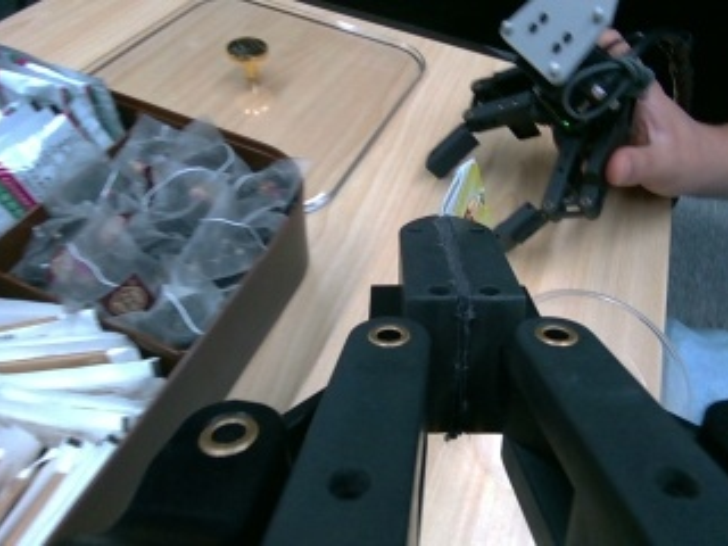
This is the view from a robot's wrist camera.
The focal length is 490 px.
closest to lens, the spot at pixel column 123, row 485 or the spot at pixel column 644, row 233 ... The spot at pixel column 123, row 485.
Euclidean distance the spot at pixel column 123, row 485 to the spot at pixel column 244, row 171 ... 6 inches.
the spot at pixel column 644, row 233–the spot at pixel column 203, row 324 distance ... 12 inches.
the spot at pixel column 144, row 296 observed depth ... 9 inches.
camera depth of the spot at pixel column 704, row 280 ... 45 inches.
